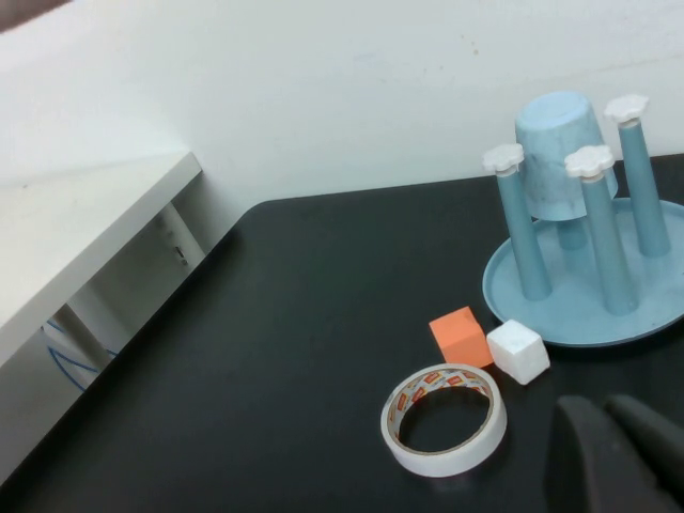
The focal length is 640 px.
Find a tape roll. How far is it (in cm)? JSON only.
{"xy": [450, 462], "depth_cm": 42.0}
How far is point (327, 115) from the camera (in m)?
0.829
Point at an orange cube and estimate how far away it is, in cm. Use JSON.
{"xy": [460, 336], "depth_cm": 48.0}
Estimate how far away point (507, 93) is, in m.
0.703
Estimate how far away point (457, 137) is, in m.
0.765
